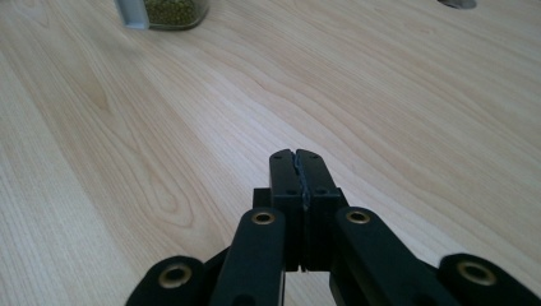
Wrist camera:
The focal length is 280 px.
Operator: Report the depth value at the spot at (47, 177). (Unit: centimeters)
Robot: ~17 cm
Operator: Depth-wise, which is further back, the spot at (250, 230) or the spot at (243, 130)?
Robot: the spot at (243, 130)
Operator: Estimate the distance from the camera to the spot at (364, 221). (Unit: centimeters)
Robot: ~7 cm
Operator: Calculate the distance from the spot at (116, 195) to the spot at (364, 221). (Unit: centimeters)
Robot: ~15 cm
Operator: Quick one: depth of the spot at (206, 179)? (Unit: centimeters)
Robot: ~18 cm
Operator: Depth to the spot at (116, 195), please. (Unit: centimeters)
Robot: ~17 cm
